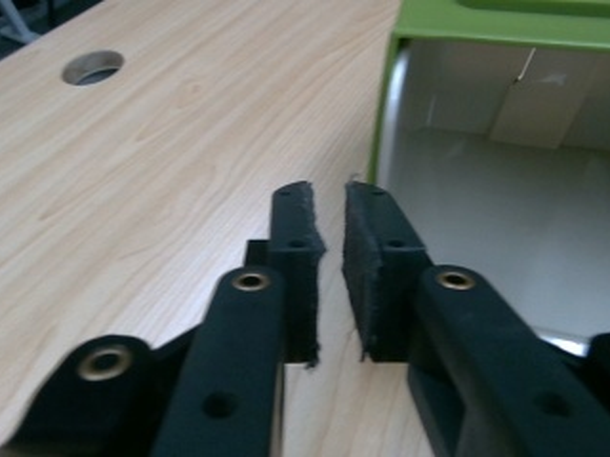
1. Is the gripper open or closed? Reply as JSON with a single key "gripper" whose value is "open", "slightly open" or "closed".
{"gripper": "slightly open"}
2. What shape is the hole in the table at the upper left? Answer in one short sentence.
The hole is round.
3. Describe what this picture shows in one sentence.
A black two-fingered gripper is held over a light wood-grain table, next to a green-edged, box-like container with a pale grey interior.
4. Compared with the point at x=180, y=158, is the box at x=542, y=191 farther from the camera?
No
